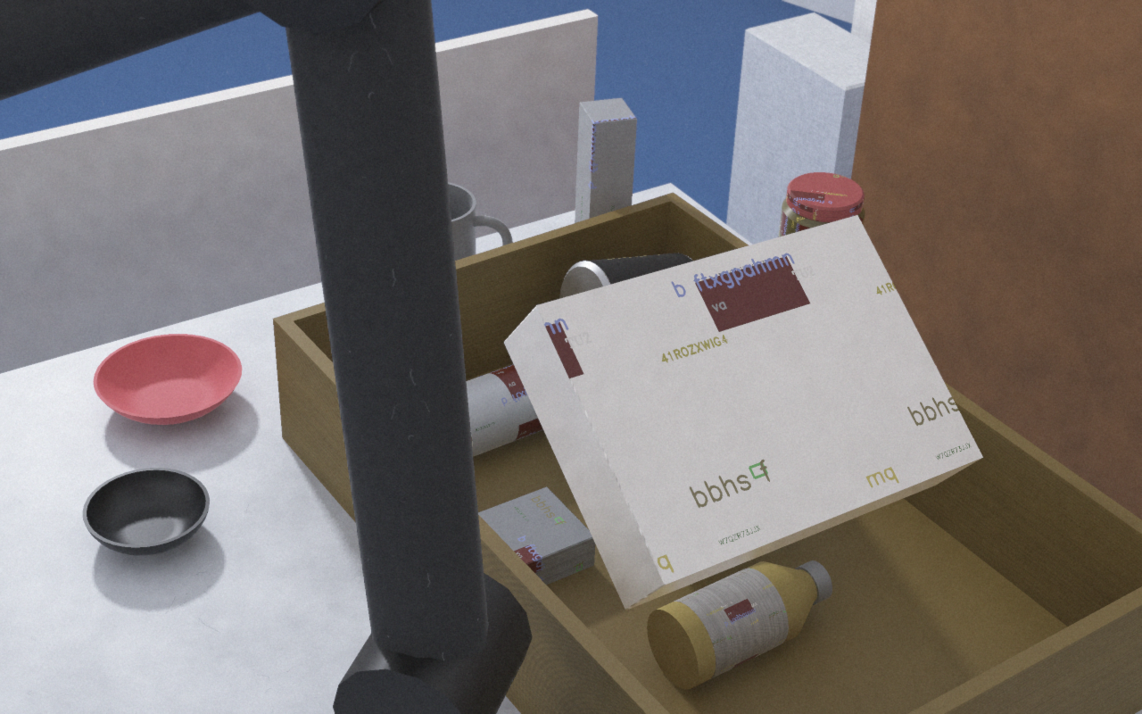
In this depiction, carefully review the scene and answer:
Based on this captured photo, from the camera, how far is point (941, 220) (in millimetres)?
1870

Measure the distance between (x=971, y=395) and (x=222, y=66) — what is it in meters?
2.35

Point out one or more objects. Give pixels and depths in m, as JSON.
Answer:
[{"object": "bowl", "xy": [168, 377], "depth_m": 1.486}]

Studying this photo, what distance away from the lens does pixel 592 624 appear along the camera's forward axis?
1.25m

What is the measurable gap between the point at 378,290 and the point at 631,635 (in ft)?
1.64

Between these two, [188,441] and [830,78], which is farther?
[830,78]

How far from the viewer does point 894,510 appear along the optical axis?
137.1cm

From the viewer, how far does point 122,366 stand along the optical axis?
147.4 centimetres

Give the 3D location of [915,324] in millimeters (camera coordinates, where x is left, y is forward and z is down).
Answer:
(-396, 1958, -37)

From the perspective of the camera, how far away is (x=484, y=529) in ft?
3.79

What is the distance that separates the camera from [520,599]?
1125 millimetres

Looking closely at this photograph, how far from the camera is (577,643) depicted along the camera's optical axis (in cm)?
107.3

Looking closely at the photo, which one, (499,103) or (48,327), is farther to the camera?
(499,103)

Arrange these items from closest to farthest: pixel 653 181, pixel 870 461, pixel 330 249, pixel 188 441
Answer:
pixel 330 249
pixel 870 461
pixel 188 441
pixel 653 181

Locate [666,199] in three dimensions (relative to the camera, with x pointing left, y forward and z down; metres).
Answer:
(-0.086, 1.539, -0.142)

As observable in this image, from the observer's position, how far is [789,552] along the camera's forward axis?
1.32m

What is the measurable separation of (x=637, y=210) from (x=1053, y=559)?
1.592ft

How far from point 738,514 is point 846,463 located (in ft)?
0.33
